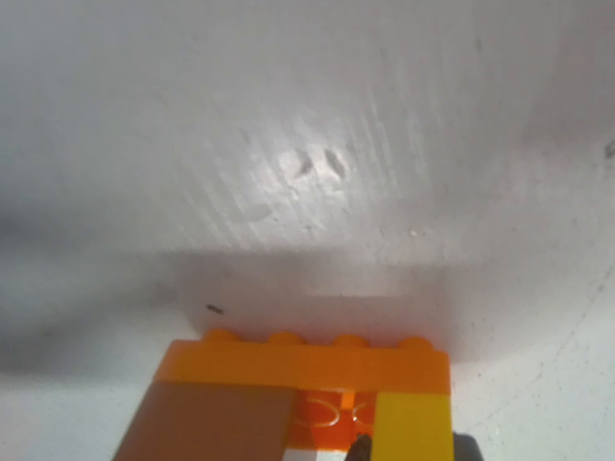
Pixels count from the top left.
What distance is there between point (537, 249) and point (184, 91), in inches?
2.6 inches
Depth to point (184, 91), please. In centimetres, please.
6.6 centimetres
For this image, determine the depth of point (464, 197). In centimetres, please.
6.9 centimetres
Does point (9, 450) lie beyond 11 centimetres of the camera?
yes
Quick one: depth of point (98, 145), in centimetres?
7.6 centimetres
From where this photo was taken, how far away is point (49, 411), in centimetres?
16.0 centimetres
